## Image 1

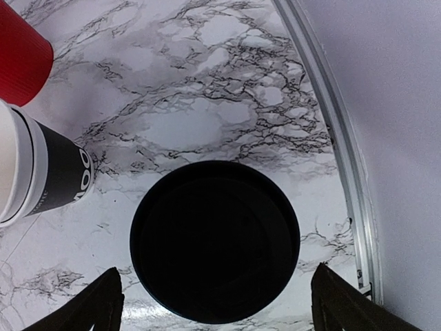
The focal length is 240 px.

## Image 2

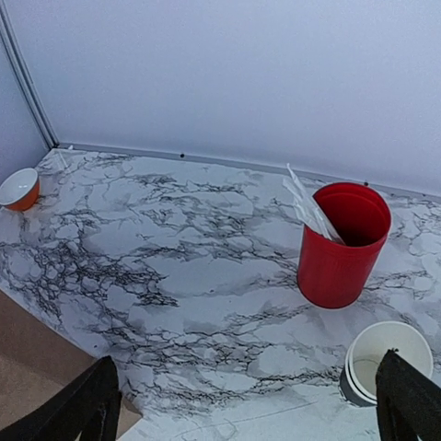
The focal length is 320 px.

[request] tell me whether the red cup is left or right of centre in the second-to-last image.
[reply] Left.
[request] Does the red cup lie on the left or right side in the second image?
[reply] Right.
